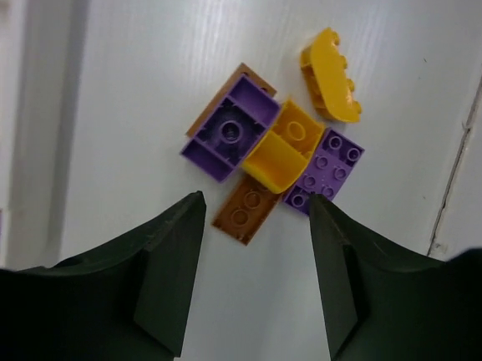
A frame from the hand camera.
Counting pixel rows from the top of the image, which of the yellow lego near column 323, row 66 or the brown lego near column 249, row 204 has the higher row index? the brown lego
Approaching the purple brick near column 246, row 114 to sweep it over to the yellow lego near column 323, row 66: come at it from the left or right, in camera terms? left
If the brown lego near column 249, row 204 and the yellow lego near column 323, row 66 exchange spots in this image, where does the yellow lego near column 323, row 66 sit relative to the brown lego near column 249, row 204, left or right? left
